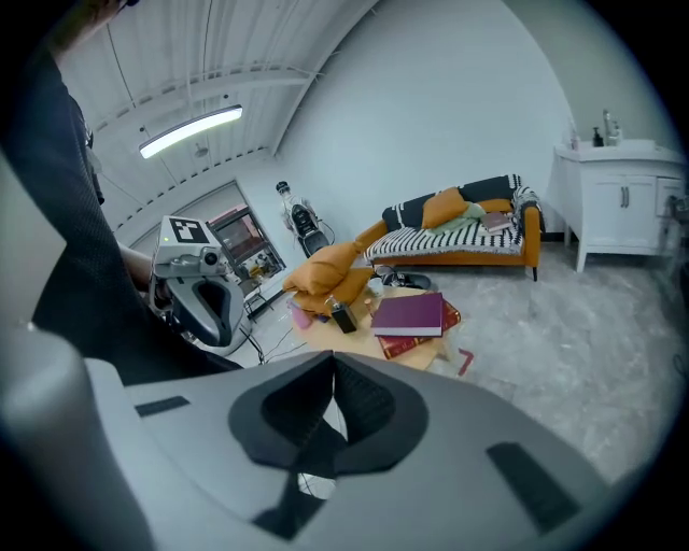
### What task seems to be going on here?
Someone seems to be using hand-held grippers to handle the items on a small table.

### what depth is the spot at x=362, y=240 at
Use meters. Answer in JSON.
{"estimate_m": 1.90}

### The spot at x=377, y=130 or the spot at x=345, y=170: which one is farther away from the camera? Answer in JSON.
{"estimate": "spot at x=345, y=170"}

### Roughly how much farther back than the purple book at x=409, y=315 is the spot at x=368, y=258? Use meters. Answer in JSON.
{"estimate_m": 1.39}

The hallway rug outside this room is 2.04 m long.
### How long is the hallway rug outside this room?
2.04 m

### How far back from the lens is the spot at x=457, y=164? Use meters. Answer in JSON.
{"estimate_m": 1.15}

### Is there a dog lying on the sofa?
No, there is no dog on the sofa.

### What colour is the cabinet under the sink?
White

